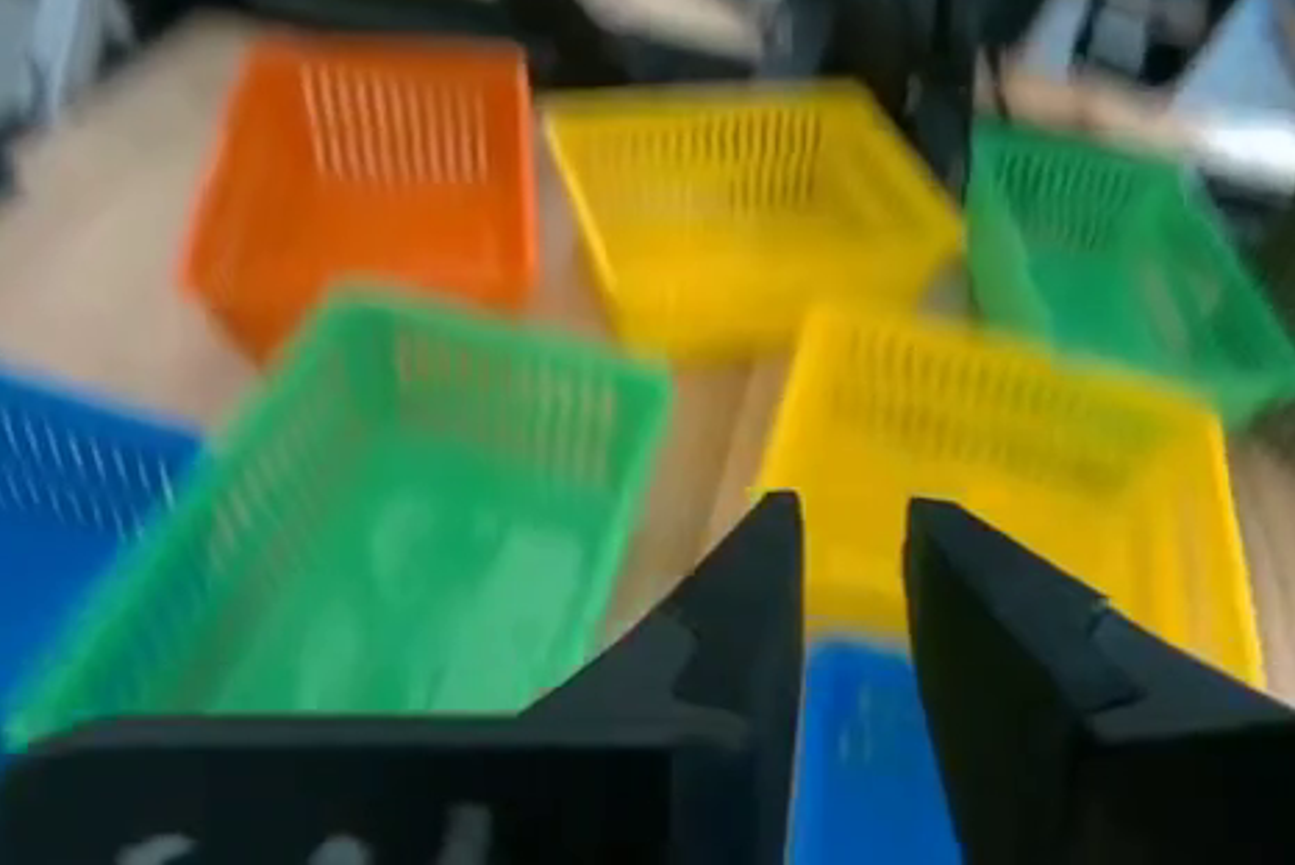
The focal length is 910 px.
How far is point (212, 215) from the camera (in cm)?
31.4
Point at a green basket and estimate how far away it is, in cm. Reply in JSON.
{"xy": [1107, 276], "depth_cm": 46.5}
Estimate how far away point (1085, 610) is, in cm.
7.5
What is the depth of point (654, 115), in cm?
39.8
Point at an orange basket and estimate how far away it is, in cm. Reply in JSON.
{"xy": [373, 173], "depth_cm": 41.3}
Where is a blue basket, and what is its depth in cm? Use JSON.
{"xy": [34, 474], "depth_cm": 27.1}
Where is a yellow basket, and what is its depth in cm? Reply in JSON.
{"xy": [762, 207], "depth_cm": 44.8}
